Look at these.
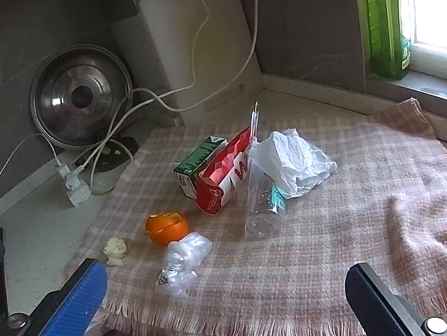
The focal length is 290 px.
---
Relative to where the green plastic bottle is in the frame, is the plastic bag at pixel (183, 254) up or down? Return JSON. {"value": "down"}
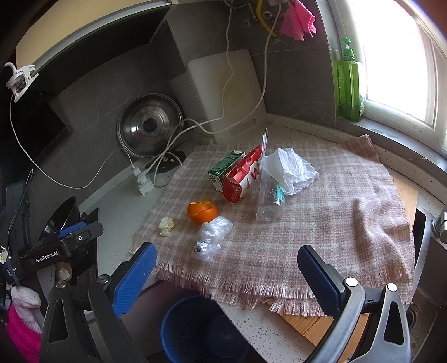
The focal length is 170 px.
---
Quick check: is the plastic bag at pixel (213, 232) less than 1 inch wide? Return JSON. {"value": false}
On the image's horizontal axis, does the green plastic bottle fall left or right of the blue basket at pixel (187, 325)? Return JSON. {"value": "right"}
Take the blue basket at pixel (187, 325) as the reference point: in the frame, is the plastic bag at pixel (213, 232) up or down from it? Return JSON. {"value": "up"}
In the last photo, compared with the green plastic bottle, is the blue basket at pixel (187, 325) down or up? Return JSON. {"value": "down"}
